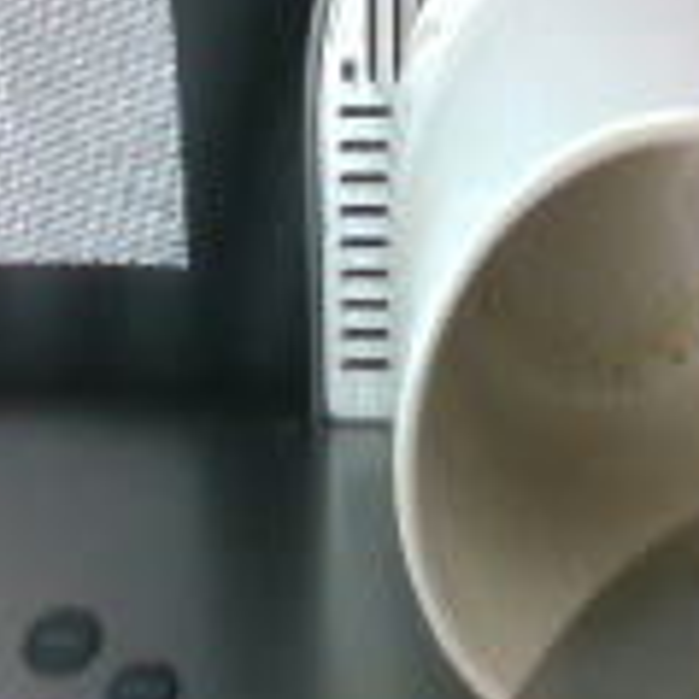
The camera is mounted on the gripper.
Estimate the distance between the camera and pixel <472, 631>. No need to be exact.
about 0.27 meters
the depth at pixel <8, 255>? No need to be exact.
about 0.37 meters
What depth does the camera see pixel <496, 320> at? No need to be exact.
about 0.33 meters
Pixel <249, 461> is how far from the camera? No need to be exact.
about 0.35 meters
